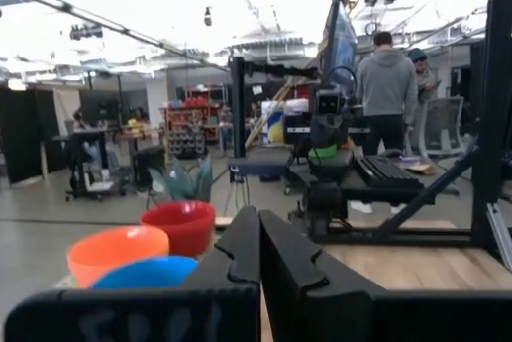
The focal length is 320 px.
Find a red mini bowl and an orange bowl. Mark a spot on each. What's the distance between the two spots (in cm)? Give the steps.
Red mini bowl: at (188, 228), depth ≈ 47.4 cm
Orange bowl: at (118, 246), depth ≈ 45.6 cm
Offset in the image plane ≈ 10.1 cm
Depth offset = 47.4 − 45.6 = 1.8 cm
Total distance = √(offset in the image plane² + depth offset²) = √(10.1² + 1.8²) = 10.3 cm
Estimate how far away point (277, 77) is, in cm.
148.0
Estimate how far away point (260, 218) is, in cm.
9.6
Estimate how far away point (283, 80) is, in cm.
155.1
